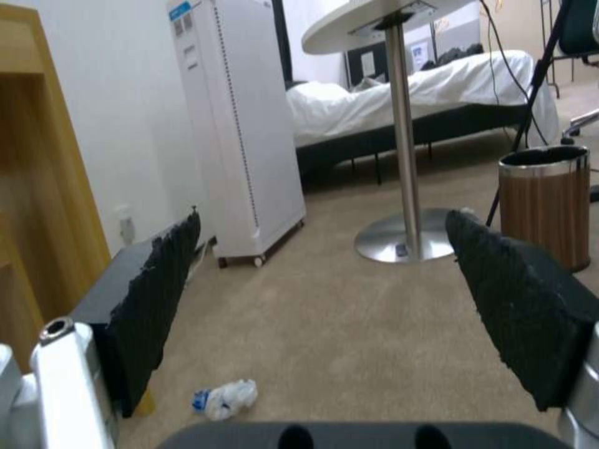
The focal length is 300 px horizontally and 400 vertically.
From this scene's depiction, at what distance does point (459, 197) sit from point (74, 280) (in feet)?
5.423

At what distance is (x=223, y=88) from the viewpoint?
51.01 inches

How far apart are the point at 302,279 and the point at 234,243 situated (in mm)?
425

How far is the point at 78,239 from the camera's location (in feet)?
2.293

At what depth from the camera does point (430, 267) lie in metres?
1.062

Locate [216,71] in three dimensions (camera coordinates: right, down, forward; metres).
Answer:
(-0.369, -0.483, 1.291)

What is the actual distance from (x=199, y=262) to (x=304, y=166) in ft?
3.640

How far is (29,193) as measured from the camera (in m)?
0.734

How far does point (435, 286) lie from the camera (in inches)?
37.46

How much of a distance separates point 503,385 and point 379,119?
1.768m

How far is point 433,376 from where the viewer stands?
2.171 ft

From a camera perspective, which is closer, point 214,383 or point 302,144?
point 214,383

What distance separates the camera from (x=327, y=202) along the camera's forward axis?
2198 millimetres

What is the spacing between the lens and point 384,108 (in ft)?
7.028

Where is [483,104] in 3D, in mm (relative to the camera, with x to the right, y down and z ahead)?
(1181, -563, 1932)

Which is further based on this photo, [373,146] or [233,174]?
[373,146]

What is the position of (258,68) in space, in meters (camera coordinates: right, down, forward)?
(-0.210, -0.556, 1.463)

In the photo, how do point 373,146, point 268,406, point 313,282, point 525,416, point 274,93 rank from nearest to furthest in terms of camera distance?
point 525,416
point 268,406
point 313,282
point 274,93
point 373,146

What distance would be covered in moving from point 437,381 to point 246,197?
98.3cm

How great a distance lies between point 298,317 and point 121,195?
1.024m

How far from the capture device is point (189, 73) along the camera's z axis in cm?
135.2

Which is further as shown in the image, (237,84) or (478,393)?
(237,84)

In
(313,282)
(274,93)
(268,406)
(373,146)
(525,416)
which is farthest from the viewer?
(373,146)
